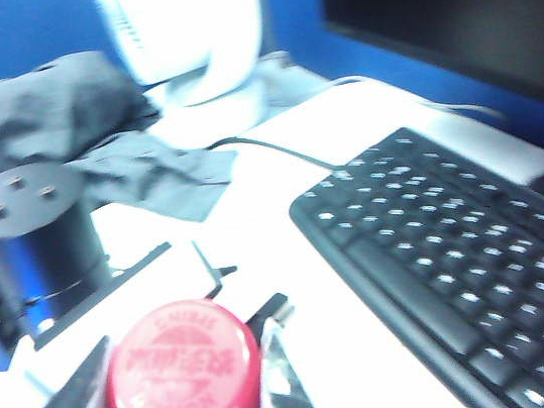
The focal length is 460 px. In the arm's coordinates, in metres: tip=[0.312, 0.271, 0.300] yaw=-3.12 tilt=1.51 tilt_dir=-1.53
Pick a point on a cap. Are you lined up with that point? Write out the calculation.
Cap: at (183, 366)
Spot straight below the gripper: (187, 342)
Error right in the picture ~ 0.000 m
Error up in the picture ~ -0.005 m
Picture right, in the arm's axes = (cos(yaw), sin(yaw)) = (cos(-3.12), sin(-3.12)) = (-1.000, -0.022)
Picture up, in the arm's axes = (-sin(yaw), cos(yaw)) = (0.022, -1.000)
Move = error right * picture right + error up * picture up = 0.000 * (-1.000, -0.022) + (-0.005) * (0.022, -1.000) = (0.000, 0.005) m
New position = tip + move = (0.312, 0.271) + (0.000, 0.005) = (0.312, 0.276) m
Distance to move = sqrt(0.000**2 + 0.005**2) = 0.005 m
Lined up (within 0.02 m)? 0.005 < 0.02, so yes
